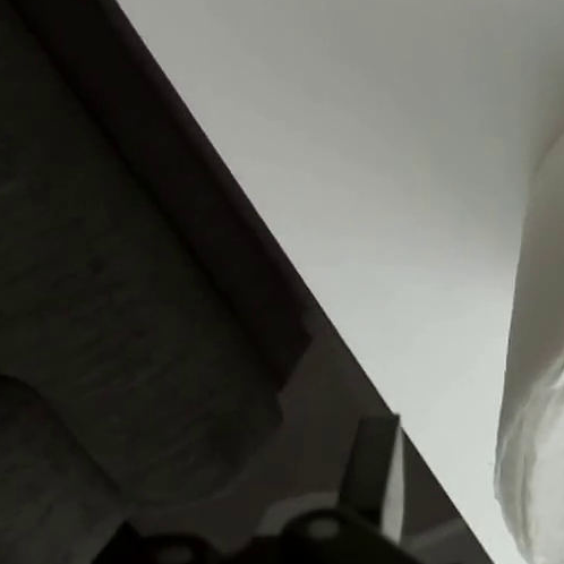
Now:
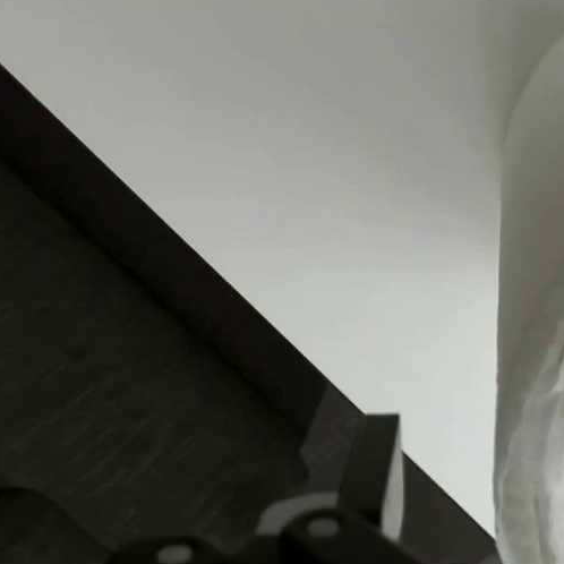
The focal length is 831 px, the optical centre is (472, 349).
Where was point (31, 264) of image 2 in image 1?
[70, 175]
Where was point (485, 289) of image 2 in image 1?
[491, 291]
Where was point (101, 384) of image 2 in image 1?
[112, 298]
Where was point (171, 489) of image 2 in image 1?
[157, 407]
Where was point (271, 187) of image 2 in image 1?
[331, 170]
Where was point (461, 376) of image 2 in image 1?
[455, 360]
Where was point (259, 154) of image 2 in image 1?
[328, 141]
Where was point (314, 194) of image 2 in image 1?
[366, 183]
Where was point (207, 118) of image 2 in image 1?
[291, 102]
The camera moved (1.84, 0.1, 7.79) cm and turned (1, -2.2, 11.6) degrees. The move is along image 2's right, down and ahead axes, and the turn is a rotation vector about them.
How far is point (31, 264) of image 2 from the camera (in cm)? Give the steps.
Match in image 1: (70, 175)
Lens distortion: small
Without the rotation = (70, 175) rotated by (-1, 2.2, -11.6) degrees = (85, 272)
Shift in x = 85 - 31 = 54 px
Pixels from centre = 85 - 472 = -387 px
Depth = (focal length * move right - pixels from centre * move ahead) / shift = (831 * 1.84 - (-387) * 7.79) / 54 = (1529.04 - (-3014.73)) / 54 = 4543.77 / 54 = 84.1 cm
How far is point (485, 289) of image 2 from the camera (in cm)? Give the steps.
Match in image 1: (491, 291)
Lens distortion: small
Without the rotation = (491, 291) rotated by (-1, 2.2, -11.6) degrees = (512, 300)
Shift in x = 512 - 485 = 27 px
Pixels from centre = 512 - 472 = 40 px
Depth = (focal length * move right - pixels from centre * move ahead) / shift = (831 * 1.84 - 40 * 7.79) / 27 = (1529.04 - 311.6) / 27 = 1217.44 / 27 = 45.1 cm
